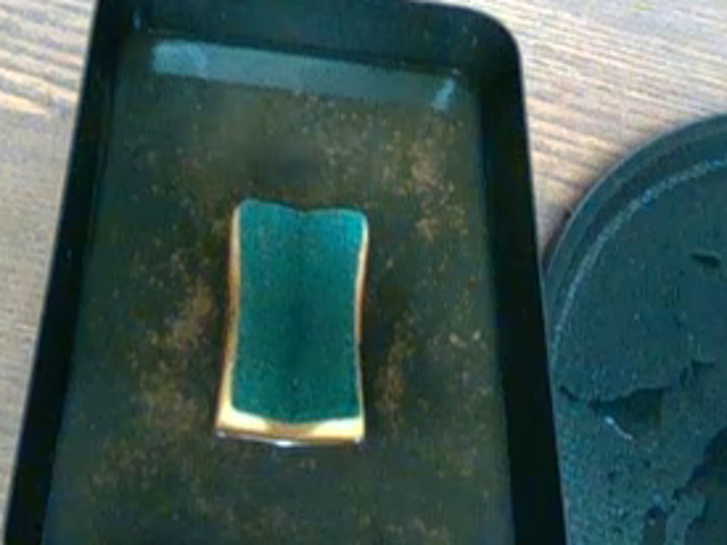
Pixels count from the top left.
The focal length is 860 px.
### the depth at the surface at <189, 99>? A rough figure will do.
~39 centimeters

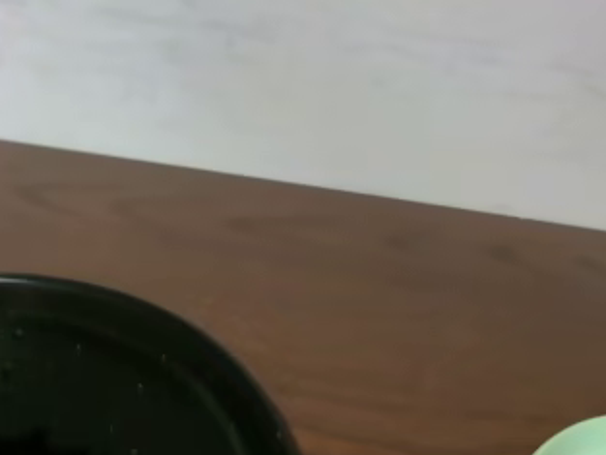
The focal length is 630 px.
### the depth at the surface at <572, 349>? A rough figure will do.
~42 centimeters

